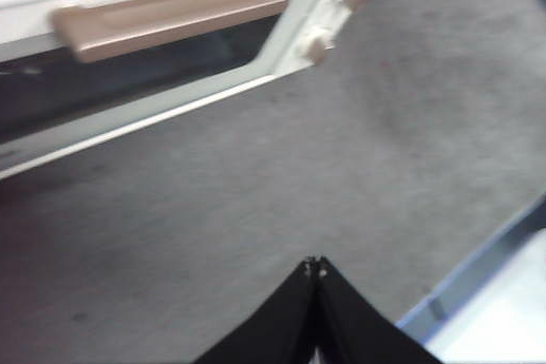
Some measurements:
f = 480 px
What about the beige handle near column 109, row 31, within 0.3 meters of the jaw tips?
yes
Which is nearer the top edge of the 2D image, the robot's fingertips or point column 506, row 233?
point column 506, row 233
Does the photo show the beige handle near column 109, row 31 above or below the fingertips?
above
